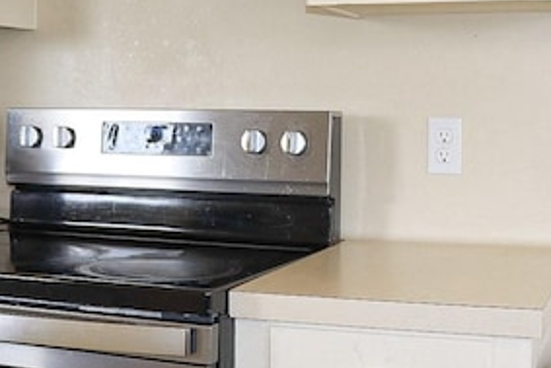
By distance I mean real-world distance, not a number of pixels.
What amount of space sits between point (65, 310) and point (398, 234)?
2.53 feet

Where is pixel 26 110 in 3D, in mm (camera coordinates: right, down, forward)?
(-558, -166, 2328)

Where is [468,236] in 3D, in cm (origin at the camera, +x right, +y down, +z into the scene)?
(39, 11, 211)

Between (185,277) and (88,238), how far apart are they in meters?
0.58

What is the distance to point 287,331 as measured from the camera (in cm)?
161

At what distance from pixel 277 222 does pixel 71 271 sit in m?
0.50

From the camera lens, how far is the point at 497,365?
1498 mm

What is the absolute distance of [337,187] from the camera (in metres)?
2.13

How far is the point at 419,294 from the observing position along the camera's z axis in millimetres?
1582

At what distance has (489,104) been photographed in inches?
81.9

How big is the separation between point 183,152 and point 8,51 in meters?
0.61

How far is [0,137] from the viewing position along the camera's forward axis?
2509mm

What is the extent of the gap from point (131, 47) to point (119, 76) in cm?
7

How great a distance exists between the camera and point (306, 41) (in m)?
2.21

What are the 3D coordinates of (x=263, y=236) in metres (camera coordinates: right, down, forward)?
(-0.02, 0.11, 2.12)

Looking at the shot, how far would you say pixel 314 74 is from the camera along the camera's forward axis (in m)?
2.21

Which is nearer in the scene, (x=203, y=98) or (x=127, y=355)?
(x=127, y=355)

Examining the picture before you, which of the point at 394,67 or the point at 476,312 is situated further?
the point at 394,67

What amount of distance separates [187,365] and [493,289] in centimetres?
49

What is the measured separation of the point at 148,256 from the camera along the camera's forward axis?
1.97 m

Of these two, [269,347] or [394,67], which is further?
[394,67]
